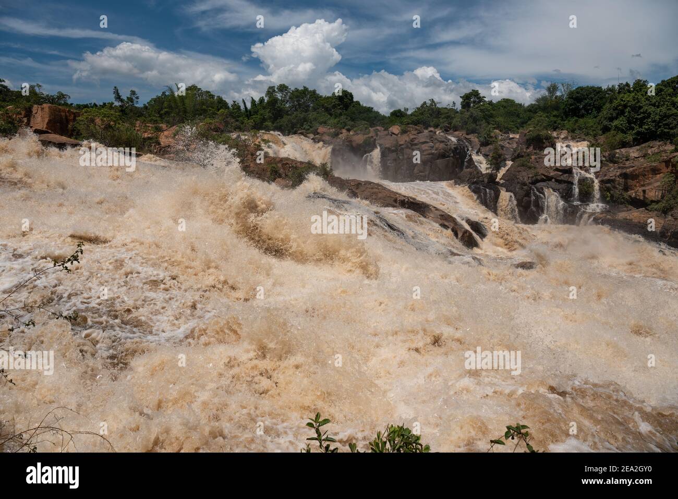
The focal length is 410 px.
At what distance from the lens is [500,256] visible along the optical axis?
48.5ft

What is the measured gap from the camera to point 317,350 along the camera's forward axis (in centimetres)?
557

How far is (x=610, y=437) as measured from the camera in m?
4.21

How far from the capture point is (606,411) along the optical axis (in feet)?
15.4

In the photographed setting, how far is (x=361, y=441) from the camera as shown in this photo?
4191 millimetres

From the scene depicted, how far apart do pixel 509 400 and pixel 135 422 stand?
13.0 ft

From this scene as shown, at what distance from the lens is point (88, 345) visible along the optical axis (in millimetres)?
4914

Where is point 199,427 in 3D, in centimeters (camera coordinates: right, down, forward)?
(-130, 167, 384)

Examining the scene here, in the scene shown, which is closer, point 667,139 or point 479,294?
point 479,294

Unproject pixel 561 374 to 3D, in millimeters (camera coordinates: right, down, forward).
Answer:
(2968, 1666, 5469)

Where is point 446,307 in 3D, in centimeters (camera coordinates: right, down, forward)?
(184, 100, 701)

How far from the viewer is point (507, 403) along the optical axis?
468 centimetres

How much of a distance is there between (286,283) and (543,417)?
487 cm

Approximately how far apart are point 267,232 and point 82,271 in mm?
3873

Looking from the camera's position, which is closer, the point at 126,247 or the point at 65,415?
the point at 65,415

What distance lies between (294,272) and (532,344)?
178 inches

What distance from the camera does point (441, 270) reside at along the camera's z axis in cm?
953

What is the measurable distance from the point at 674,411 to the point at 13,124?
20808 mm

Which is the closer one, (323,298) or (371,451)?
(371,451)

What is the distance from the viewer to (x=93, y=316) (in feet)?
17.7

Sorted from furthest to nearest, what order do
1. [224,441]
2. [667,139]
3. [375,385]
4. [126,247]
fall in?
[667,139]
[126,247]
[375,385]
[224,441]

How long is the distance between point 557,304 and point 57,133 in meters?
20.9

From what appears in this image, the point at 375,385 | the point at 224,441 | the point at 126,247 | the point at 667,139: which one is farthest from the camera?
the point at 667,139
